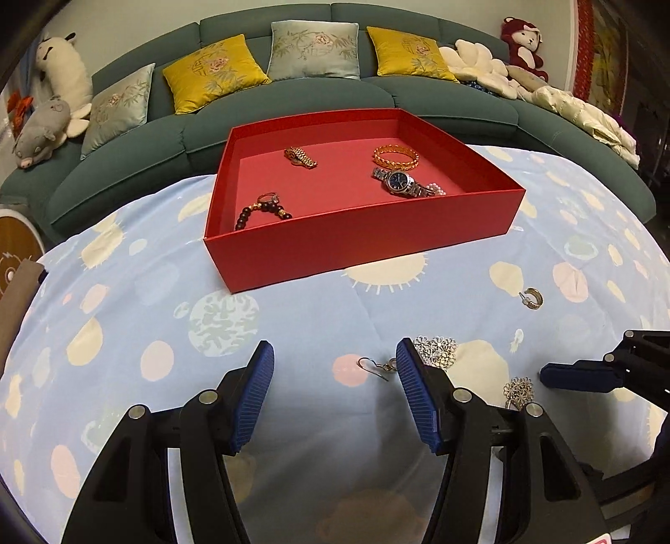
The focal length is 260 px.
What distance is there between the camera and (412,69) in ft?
3.02

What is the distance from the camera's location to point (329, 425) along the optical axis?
113 millimetres

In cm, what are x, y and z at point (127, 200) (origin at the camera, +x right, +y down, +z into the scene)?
(-73.4, -26.0, 67.5)

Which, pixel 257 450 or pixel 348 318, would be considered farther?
pixel 348 318

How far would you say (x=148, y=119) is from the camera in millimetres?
833

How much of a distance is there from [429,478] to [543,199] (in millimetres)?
346

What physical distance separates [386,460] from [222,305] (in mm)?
138

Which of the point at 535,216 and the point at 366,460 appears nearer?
the point at 366,460

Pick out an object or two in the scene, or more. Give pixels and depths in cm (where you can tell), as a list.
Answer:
- floral drop earring [435,350]: 13.7 cm
- watch [400,181]: 23.8 cm
- gold bangle [396,158]
- bead bracelet [262,205]
- red tray [360,243]: 16.6 cm

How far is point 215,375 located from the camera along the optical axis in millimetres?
131

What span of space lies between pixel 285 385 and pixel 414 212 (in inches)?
5.02

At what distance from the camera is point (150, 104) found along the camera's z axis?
0.81 metres

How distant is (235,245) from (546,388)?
21.1cm

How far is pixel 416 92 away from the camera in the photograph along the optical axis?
769 millimetres

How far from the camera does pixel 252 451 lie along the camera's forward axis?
0.10m

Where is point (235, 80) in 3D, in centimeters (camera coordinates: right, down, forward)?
(-41.5, -80.5, 80.6)

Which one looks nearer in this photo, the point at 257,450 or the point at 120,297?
the point at 257,450

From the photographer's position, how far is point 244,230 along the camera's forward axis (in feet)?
0.44
